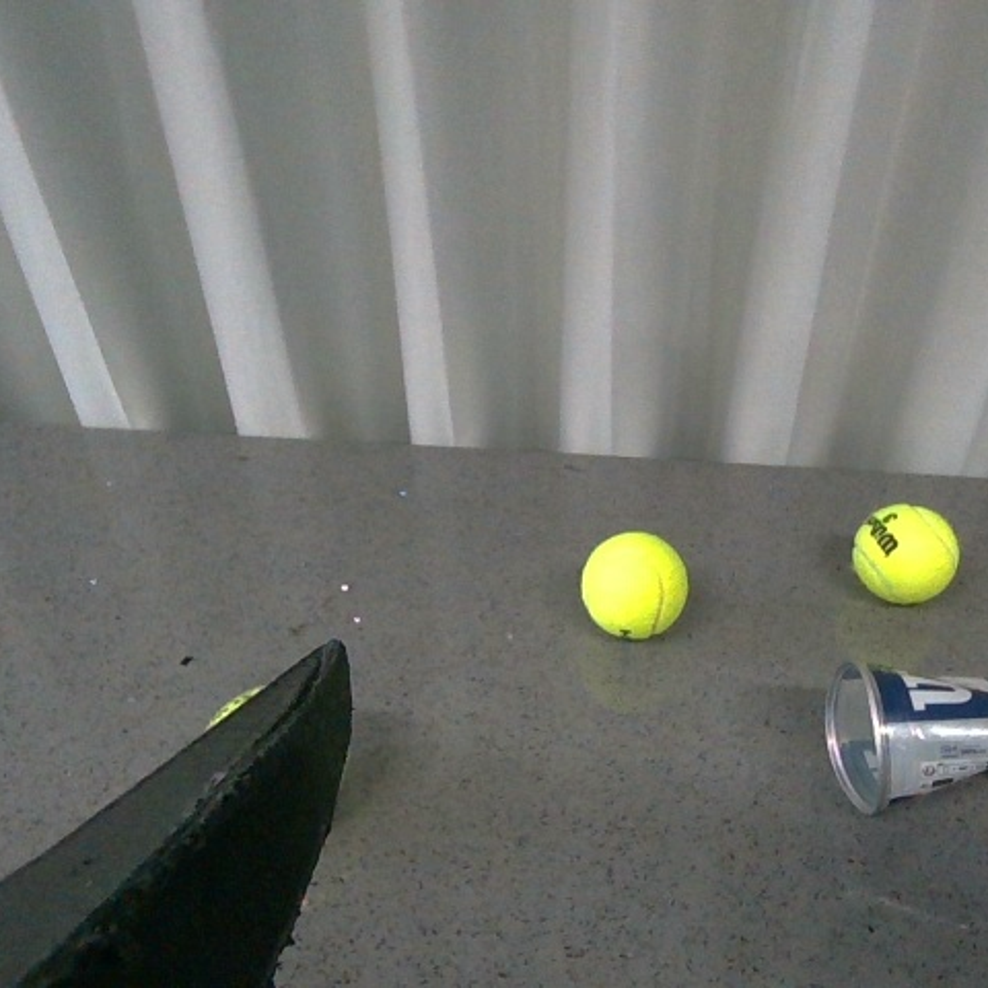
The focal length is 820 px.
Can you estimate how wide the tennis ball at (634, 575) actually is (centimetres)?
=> ~6.5 cm
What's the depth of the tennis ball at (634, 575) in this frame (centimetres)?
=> ~49.9 cm
